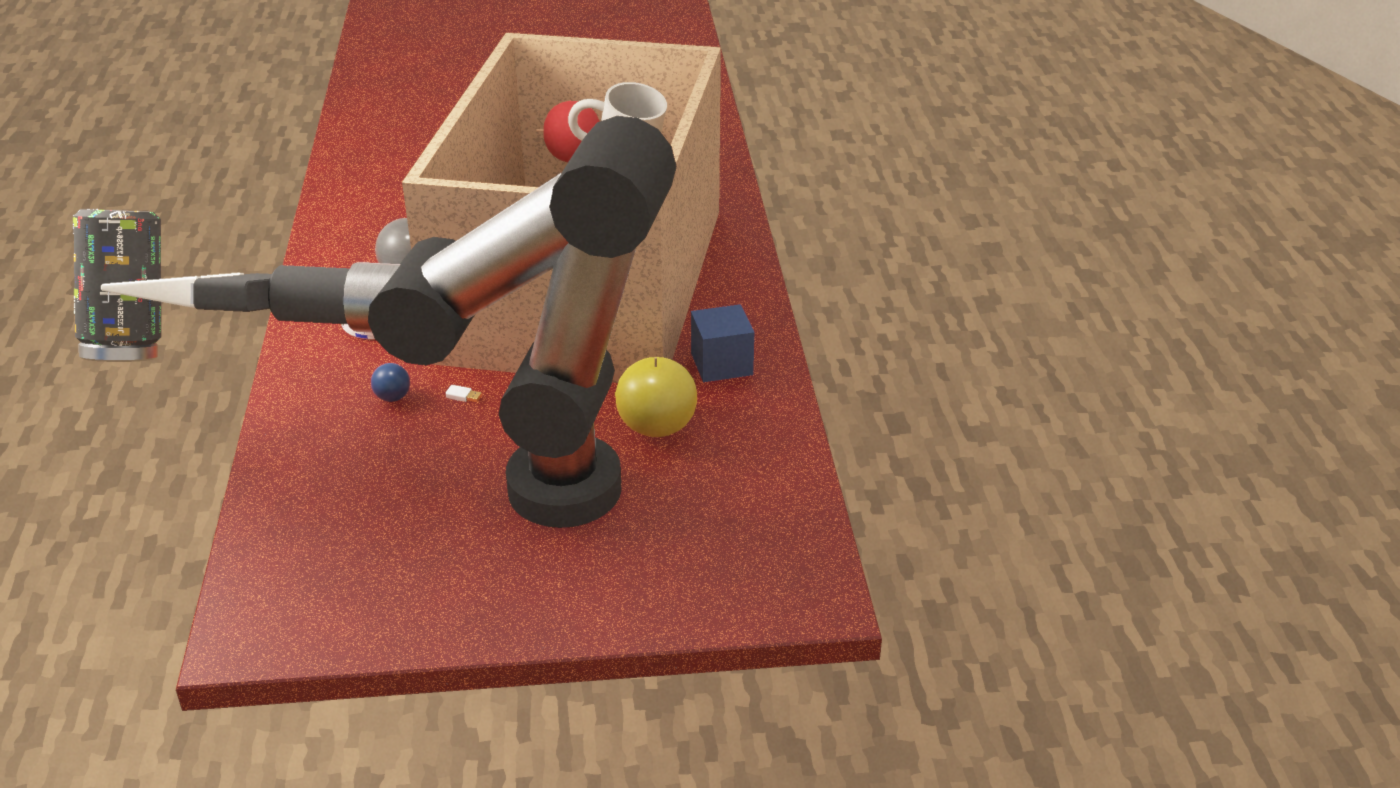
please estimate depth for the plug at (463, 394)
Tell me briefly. 151 cm, roughly.
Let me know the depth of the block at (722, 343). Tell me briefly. About 152 cm from the camera.
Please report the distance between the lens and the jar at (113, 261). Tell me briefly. About 133 cm.
